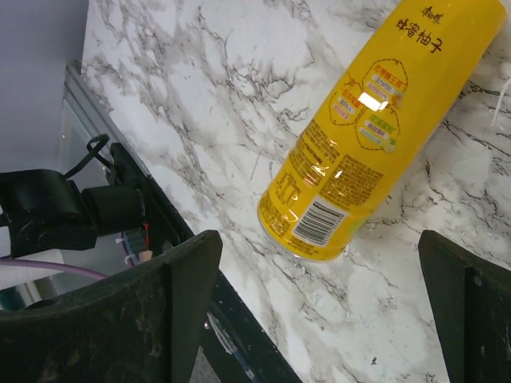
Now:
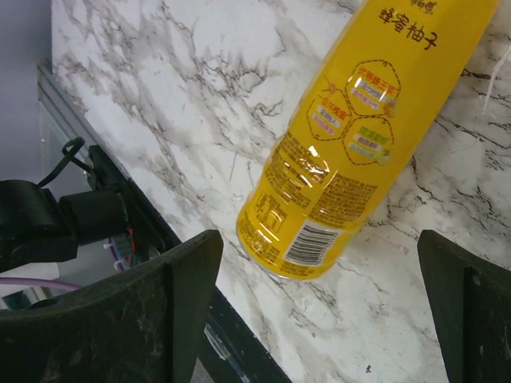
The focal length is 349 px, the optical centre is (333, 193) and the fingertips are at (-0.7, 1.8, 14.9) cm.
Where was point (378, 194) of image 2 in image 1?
[384, 183]
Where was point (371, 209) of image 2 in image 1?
[378, 198]
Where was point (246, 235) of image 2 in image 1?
[265, 211]
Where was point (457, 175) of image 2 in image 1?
[467, 179]
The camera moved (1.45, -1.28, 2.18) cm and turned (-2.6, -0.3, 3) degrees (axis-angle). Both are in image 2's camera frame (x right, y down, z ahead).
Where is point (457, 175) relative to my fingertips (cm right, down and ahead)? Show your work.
Same point in image 1: (467, 179)
Lens distortion: small
Corrected for the turn = (467, 179) rotated by (2.6, 0.3, -3) degrees = (468, 156)
Shift in y = 156 - 175 = -19 px
Pixels from centre = 156 - 193 = -37 px
Depth = (focal length * move down - pixels from centre * move ahead) / shift = (349 * (-1.28) - (-37) * 2.18) / (-19) = (-446.72 - (-80.66)) / (-19) = -366.06 / (-19) = 19.3 cm
Right of the camera = (x - centre x) * depth / focal length = (457 - 333) * 19.3 / 349 = 6.9 cm
Down from the camera = (y - centre y) * depth / focal length = (175 - 193) * 19.3 / 349 = -1.0 cm
Offset = (right, down, depth) - fingertips = (6.9, -1.0, 19.3) - (-0.7, 1.8, 14.9) = (7.6, -2.8, 4.4) cm
Between the fingers? no
